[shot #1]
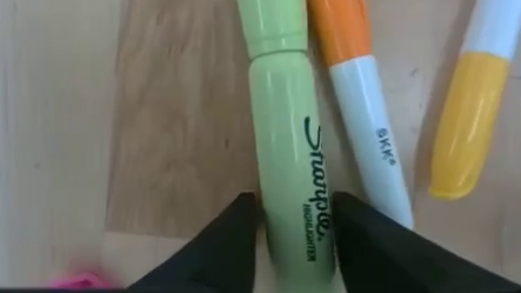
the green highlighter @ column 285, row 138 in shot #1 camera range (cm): 9
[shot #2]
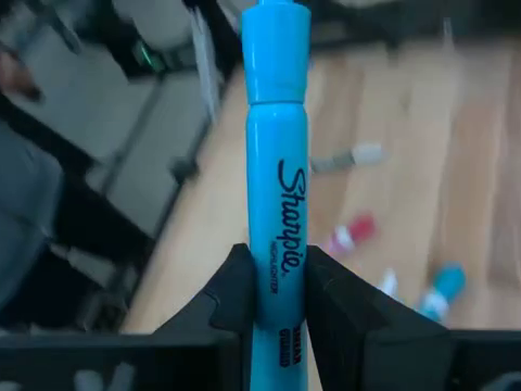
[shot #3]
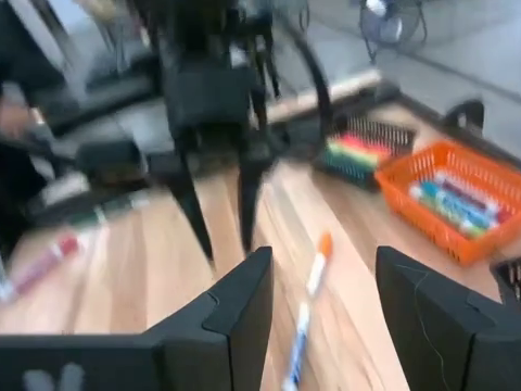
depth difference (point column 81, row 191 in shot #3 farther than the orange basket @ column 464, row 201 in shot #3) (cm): 30
